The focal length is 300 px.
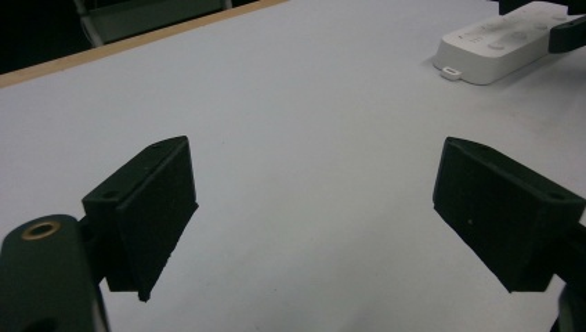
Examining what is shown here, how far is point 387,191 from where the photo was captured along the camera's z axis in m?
0.22

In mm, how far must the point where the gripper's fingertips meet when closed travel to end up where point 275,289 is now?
93

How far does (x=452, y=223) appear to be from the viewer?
9.5 cm

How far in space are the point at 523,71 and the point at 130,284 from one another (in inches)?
16.54

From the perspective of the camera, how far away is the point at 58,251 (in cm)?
6.1

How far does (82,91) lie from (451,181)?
0.40 m

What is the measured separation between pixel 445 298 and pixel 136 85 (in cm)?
37.2

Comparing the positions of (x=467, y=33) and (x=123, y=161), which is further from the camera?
(x=467, y=33)

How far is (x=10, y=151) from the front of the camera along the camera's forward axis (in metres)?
0.28

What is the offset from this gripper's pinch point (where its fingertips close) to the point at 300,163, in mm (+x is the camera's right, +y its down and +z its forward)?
(-4, -4, 133)

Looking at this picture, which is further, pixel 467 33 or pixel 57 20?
pixel 57 20

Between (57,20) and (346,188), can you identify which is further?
(57,20)

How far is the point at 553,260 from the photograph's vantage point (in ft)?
0.23

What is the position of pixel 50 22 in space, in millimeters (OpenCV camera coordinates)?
(-1036, -612, 1271)

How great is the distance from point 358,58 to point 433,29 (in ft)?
0.49

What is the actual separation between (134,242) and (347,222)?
0.15m

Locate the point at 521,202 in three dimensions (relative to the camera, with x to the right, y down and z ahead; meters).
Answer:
(0.054, 0.009, 0.070)

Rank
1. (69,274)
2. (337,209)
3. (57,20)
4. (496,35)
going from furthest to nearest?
(57,20) > (496,35) > (337,209) > (69,274)

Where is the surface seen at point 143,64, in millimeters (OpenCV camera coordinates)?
(-199, -135, 396)

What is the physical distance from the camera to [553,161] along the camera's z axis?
0.23 metres

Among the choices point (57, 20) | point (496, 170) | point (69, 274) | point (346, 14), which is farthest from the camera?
point (57, 20)

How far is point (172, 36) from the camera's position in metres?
0.46

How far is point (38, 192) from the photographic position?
234 mm

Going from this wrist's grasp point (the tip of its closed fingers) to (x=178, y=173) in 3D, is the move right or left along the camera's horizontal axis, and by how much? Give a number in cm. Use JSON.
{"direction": "left", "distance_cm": 4.5}

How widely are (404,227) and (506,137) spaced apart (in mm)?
141

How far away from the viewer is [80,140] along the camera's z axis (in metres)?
0.28

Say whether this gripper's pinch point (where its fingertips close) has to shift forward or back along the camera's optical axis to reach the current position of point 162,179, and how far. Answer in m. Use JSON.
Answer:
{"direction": "back", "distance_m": 0.030}
